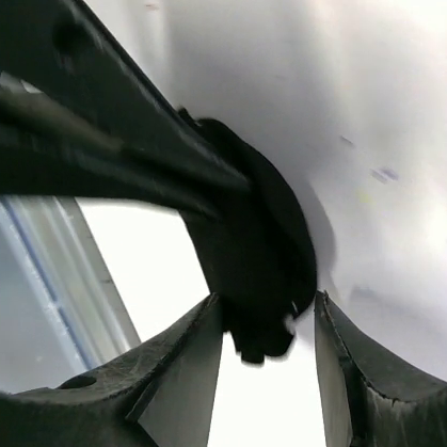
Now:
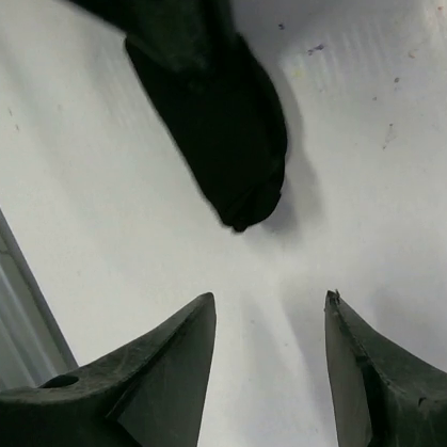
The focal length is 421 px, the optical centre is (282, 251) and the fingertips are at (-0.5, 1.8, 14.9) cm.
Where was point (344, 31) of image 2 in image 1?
[422, 159]
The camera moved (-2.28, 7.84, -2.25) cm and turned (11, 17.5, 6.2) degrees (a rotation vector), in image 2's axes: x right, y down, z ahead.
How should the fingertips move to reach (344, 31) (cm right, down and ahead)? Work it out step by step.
Match in image 1: (422, 159)
Lens distortion: small
Without the rotation = (422, 159) rotated by (-11, -17.5, -6.2) degrees = (281, 237)
Disparity in y = 237 − 31 = 206 px
Pixels from centre = 237 − 251 = -14 px
Depth = (focal length × move down − pixels from centre × move ahead) ÷ disparity = (421 × 7.84 − (-14) × (-2.25)) ÷ 206 = (3300.64 − 31.5) ÷ 206 = 3269.14 ÷ 206 = 15.9 cm
Right of the camera = (x − centre x) × depth ÷ focal length = (344 − 282) × 15.9 ÷ 421 = 2.3 cm
Down from the camera = (y − centre y) × depth ÷ focal length = (31 − 251) × 15.9 ÷ 421 = -8.3 cm
Offset = (right, down, depth) − fingertips = (2.3, -8.3, 15.9) − (-0.5, 1.8, 14.9) = (2.8, -10.1, 1.0) cm
Is that point where the fingertips would close? no
